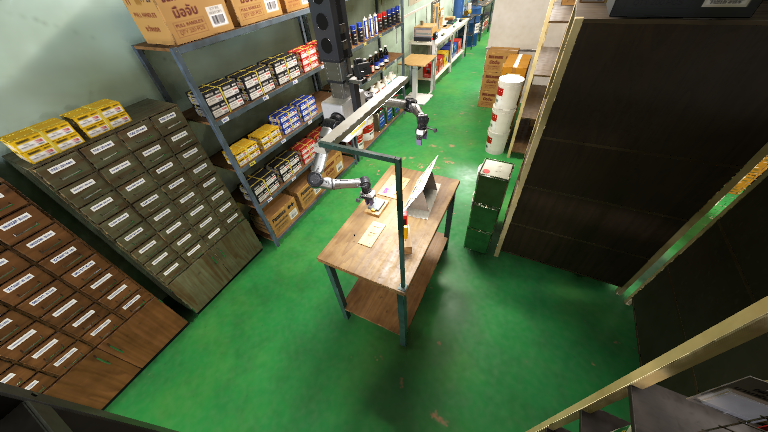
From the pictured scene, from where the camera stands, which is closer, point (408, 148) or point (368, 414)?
point (368, 414)

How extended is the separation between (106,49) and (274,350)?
7.717 feet

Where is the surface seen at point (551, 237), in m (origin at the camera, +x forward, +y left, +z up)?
(2.270, -1.380, -0.177)

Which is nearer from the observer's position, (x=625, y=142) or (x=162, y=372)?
(x=625, y=142)

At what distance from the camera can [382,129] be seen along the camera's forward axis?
4514 millimetres

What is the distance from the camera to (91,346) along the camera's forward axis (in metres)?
1.816

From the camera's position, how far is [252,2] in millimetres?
2042

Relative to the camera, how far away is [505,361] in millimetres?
2039

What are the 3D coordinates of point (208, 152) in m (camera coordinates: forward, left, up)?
(2.493, 1.588, 0.575)

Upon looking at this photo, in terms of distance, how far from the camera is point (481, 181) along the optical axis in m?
2.203

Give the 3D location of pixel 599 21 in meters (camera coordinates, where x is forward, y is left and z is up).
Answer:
(1.332, -1.042, 0.941)

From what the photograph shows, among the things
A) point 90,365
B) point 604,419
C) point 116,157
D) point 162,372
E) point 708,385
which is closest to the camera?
point 604,419

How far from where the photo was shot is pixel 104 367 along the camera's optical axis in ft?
6.204

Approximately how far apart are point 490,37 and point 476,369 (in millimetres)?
5016

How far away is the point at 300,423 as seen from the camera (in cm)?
185.9

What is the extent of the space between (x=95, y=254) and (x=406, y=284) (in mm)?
1900

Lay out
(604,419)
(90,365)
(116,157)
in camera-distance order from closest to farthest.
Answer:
(604,419) → (116,157) → (90,365)

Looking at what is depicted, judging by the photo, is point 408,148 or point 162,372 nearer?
point 162,372

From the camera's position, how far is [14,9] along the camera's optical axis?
4.615 feet

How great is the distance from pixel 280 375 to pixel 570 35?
9.274ft

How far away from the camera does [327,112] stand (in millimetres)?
1884

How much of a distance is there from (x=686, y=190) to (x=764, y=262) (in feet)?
1.716

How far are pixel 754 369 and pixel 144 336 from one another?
349.7cm
